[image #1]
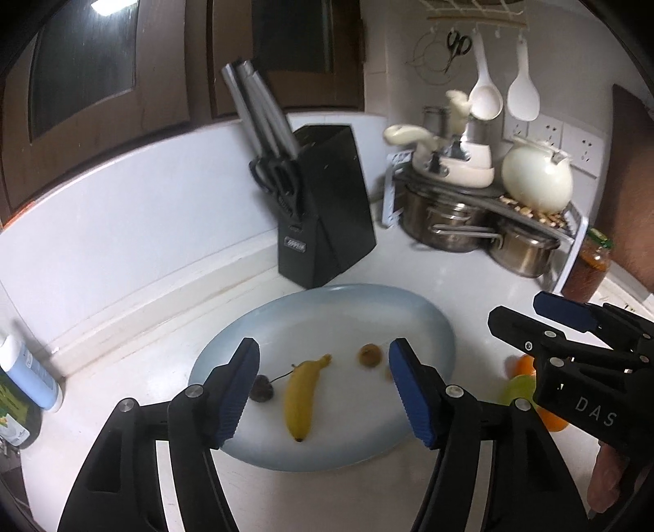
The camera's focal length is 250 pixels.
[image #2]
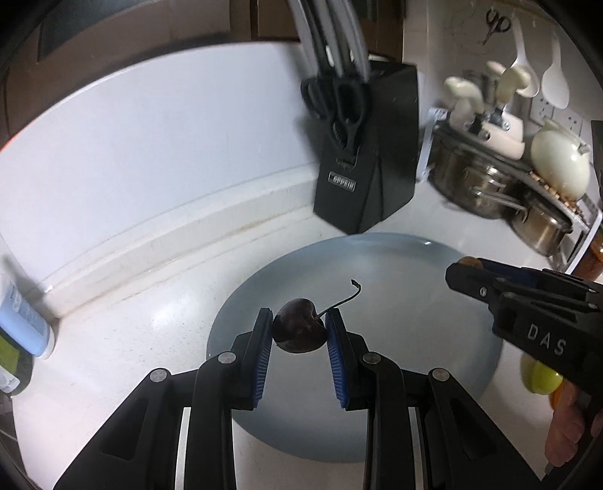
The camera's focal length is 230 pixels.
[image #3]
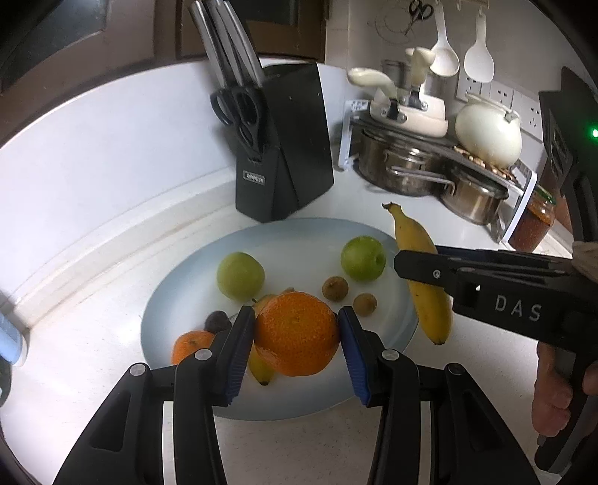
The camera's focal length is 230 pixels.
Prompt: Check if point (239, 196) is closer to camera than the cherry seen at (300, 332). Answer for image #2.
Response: no

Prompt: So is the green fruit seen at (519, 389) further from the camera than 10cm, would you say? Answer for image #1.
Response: yes

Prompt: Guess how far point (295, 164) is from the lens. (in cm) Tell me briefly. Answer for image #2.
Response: That's 31.6cm.

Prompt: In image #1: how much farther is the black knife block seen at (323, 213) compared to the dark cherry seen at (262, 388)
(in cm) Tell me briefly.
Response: Around 9.1cm, I think.

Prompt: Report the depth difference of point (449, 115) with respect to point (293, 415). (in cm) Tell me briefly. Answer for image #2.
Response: Point (449, 115) sits 19.1cm further back.

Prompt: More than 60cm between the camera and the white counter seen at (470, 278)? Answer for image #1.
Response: no

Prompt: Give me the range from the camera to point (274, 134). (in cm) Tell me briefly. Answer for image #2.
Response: 26.8cm, roughly.

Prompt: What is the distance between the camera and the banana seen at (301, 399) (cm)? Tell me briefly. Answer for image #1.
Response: Roughly 20.8cm.

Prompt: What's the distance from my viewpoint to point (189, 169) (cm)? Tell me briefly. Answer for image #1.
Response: Looks like 27.5cm.

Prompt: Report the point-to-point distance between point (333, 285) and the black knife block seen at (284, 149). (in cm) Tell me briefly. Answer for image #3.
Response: That's roughly 17.5cm.

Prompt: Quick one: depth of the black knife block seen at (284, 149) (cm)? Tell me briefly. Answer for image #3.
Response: The black knife block seen at (284, 149) sits about 26.7cm away.

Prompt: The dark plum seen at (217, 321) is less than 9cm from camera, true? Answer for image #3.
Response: no

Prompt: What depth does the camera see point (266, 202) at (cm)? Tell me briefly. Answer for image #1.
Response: I'd say 38.1cm.

